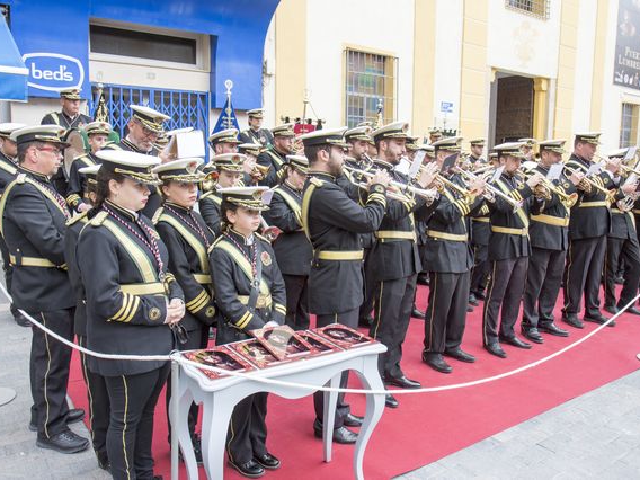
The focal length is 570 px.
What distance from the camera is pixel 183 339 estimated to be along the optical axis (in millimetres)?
2953

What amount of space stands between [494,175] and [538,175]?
430 millimetres

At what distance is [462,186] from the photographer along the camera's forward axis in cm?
494

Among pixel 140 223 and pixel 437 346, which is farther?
pixel 437 346

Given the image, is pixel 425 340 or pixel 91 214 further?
pixel 425 340

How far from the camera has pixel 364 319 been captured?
608 centimetres

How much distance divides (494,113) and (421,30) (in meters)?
5.98

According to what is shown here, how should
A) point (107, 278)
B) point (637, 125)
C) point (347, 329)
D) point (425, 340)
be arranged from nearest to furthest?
point (107, 278), point (347, 329), point (425, 340), point (637, 125)

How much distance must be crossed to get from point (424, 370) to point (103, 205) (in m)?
3.24

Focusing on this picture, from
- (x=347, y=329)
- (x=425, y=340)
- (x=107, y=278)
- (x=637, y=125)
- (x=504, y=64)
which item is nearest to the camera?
(x=107, y=278)

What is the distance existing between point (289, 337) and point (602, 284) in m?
6.67

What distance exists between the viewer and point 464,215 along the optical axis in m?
4.78

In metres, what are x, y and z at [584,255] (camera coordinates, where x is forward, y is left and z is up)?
(6.27, -2.93, -0.17)

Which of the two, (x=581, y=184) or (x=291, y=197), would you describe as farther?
(x=581, y=184)

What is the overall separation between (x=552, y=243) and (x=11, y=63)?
668 cm

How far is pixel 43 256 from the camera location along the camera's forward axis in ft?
11.2

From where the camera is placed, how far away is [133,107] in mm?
4562

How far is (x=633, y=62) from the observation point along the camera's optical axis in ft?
57.9

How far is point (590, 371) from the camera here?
5001mm

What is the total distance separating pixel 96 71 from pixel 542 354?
7.14 m

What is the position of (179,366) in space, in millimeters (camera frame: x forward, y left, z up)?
(2680, 656, -593)

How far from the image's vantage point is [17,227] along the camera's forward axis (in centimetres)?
340

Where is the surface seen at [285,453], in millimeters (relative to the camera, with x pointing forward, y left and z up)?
(3545, 213, -1325)
